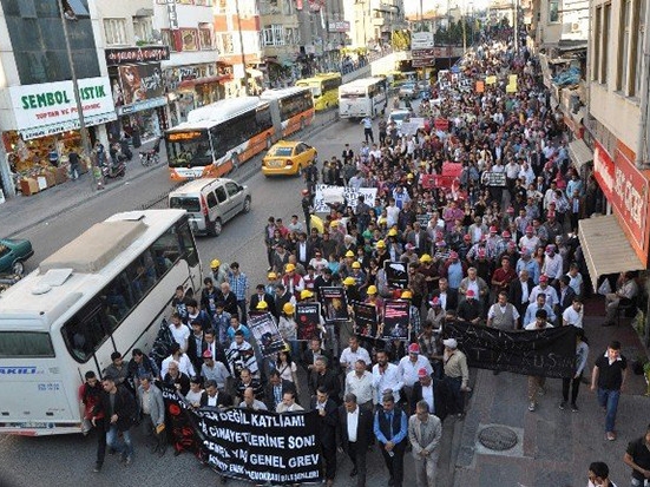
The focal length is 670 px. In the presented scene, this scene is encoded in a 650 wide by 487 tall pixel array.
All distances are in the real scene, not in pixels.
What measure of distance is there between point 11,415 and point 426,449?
6.62 m

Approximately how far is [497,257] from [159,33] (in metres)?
38.6

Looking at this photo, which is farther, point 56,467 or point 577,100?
point 577,100

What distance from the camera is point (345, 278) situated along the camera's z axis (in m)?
13.8

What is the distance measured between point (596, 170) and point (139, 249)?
10742mm

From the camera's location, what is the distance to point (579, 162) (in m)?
18.5

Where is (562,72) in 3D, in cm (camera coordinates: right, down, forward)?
(1029, -742, 2897)

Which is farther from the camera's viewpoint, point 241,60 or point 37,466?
point 241,60

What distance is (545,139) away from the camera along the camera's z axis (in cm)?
2457

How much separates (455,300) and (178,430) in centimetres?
571

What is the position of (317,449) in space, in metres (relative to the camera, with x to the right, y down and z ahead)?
(-0.10, 2.88, 9.39)

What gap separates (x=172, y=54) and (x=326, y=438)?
4470cm

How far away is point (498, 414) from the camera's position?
35.4ft

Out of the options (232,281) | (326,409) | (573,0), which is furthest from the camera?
(573,0)

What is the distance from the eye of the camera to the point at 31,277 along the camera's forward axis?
12.0 metres

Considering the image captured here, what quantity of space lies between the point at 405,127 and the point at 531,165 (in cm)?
969

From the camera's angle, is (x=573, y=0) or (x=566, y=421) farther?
(x=573, y=0)

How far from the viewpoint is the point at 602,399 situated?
9887 mm

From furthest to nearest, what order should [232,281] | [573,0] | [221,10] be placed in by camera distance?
[221,10] > [573,0] > [232,281]

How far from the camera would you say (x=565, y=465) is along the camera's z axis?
9369mm

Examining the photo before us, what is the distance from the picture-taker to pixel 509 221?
16.3m

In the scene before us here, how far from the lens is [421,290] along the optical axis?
44.3 feet

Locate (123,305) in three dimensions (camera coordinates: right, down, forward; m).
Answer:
(-3.72, 1.15, 12.47)
